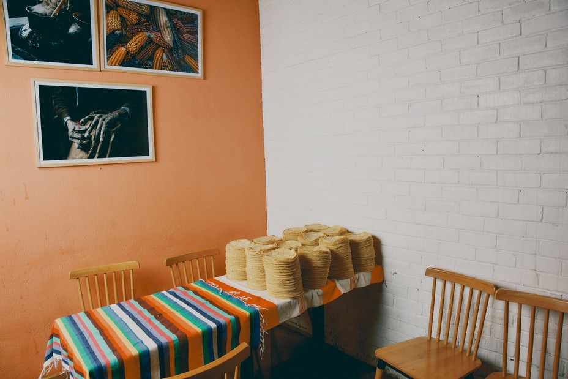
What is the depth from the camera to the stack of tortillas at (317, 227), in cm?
324.2
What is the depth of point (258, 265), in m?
2.566
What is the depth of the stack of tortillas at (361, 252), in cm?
285.2
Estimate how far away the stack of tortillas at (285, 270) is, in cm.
240.6
